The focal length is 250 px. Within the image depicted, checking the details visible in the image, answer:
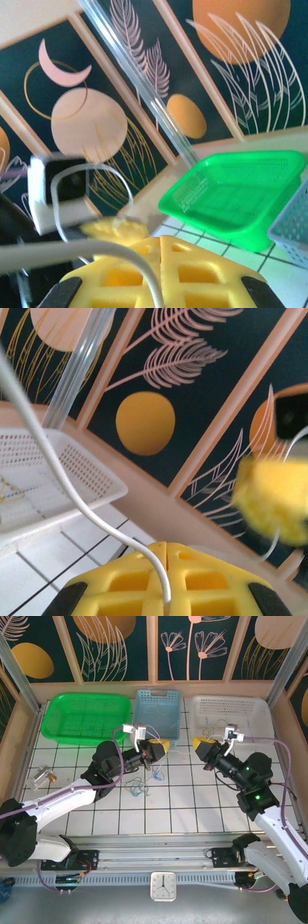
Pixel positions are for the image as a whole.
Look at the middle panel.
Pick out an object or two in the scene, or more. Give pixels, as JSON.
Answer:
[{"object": "white cable", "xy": [162, 581]}]

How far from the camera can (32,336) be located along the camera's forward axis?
22.92 inches

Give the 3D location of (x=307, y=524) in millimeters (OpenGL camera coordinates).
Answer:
(86, -35, -139)

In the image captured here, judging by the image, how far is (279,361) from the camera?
56.9cm

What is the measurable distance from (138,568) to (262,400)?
611 millimetres

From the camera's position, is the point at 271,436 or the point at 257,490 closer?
the point at 257,490

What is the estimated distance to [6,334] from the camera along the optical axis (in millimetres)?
532

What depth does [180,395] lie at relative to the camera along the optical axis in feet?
2.172

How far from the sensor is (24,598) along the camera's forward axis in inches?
14.67

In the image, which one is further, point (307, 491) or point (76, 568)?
point (76, 568)

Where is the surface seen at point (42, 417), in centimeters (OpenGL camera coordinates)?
(-33.5, 13.4, -76.6)

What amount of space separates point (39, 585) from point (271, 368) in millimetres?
636

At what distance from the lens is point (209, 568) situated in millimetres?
71

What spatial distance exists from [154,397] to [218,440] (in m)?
0.209

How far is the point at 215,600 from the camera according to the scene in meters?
0.058

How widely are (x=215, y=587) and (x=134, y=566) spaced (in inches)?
0.95

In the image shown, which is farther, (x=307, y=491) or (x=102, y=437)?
(x=102, y=437)

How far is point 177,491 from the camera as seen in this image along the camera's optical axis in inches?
27.65
